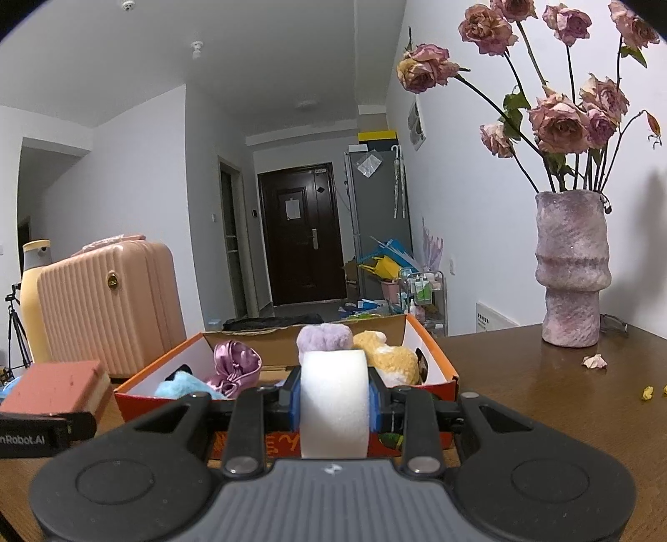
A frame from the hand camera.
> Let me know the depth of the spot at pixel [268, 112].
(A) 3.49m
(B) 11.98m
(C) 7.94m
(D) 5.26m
A
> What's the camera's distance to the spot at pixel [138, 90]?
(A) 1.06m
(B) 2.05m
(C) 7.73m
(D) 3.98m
B
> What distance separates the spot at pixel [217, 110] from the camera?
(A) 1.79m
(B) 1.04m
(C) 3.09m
C
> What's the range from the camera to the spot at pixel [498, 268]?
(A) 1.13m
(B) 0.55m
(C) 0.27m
A
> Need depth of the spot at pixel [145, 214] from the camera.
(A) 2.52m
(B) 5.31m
A
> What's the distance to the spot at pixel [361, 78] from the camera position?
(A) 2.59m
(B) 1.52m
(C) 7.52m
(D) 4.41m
A
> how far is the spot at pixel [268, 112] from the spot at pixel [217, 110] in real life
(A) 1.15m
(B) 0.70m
B
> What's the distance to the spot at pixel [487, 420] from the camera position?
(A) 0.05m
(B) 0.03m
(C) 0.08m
C
